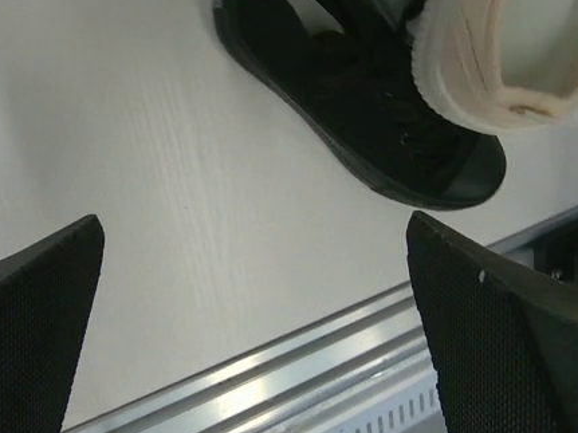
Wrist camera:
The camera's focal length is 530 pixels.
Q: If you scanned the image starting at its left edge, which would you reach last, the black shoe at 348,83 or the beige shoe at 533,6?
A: the beige shoe
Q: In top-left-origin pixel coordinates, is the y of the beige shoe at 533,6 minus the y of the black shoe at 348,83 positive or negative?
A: negative
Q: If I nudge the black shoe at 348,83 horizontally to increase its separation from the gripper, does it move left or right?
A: right
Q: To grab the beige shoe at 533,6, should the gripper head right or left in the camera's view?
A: right
